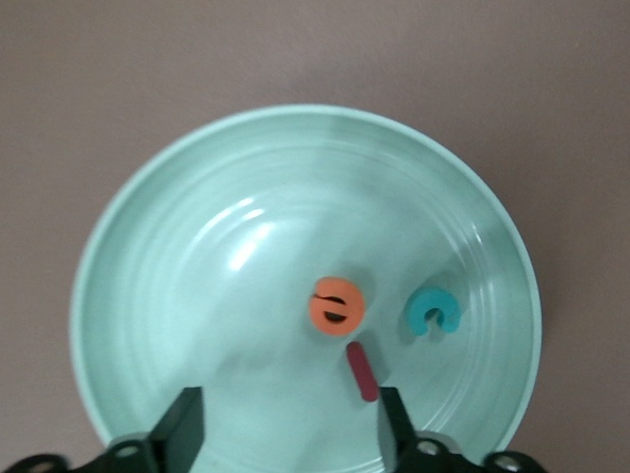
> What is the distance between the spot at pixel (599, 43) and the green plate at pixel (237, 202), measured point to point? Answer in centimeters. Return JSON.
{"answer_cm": 17.5}
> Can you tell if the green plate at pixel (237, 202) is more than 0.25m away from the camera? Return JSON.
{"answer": false}
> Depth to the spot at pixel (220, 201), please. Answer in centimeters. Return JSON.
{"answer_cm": 18.1}
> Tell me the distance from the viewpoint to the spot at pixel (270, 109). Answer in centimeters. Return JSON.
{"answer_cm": 16.0}
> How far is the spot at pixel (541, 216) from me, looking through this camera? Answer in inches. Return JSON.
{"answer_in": 7.5}
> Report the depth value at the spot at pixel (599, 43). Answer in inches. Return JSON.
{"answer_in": 7.2}
